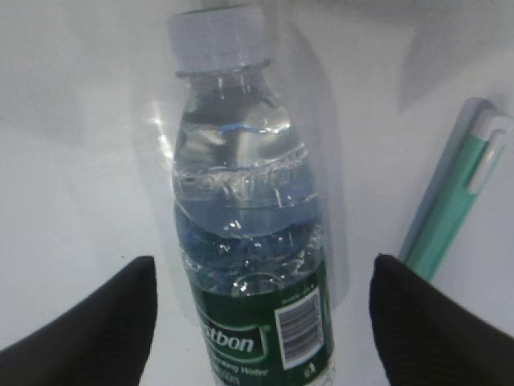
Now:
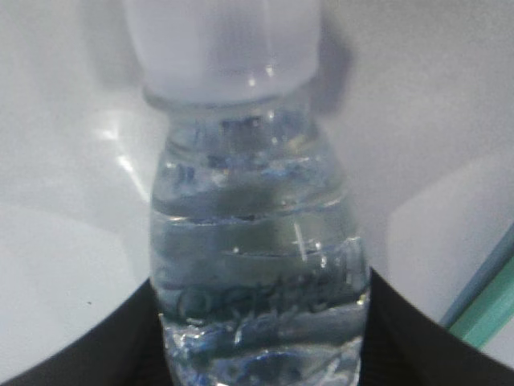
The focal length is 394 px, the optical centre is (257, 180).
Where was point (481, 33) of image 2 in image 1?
[382, 51]
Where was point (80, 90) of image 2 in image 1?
[135, 90]
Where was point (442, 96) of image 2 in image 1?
[364, 92]
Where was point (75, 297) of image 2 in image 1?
[116, 250]
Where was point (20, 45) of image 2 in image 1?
[101, 61]
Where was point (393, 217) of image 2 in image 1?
[344, 180]
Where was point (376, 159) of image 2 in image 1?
[326, 136]
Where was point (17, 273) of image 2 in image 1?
[76, 229]
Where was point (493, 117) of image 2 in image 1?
[399, 105]
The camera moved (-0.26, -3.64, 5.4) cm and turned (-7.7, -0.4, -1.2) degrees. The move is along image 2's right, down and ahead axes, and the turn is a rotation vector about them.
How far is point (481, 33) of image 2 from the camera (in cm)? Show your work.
In image 1: (382, 51)
Lens distortion: small
Corrected for the turn = (382, 51) rotated by (7.7, 0.4, 1.2) degrees = (395, -8)
Disparity in x = 395 − 481 = -86 px
Pixels from centre = 395 − 257 = 138 px
Depth = (focal length × move right − pixels from centre × move ahead) ÷ disparity = (394 × (-0.26) − 138 × 5.4) ÷ (-86) = (-102.44 − 745.2) ÷ (-86) = -847.64 ÷ (-86) = 9.9 cm
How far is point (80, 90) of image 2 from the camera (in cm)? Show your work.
In image 1: (135, 90)
Lens distortion: small
Corrected for the turn = (135, 90) rotated by (7.7, 0.4, 1.2) degrees = (136, 30)
Disparity in y = 30 − 90 = -60 px
Pixels from centre = 30 − 180 = -150 px
Depth = (focal length × move down − pixels from centre × move ahead) ÷ disparity = (394 × (-3.64) − (-150) × 5.4) ÷ (-60) = (-1434.16 − (-810)) ÷ (-60) = -624.16 ÷ (-60) = 10.4 cm
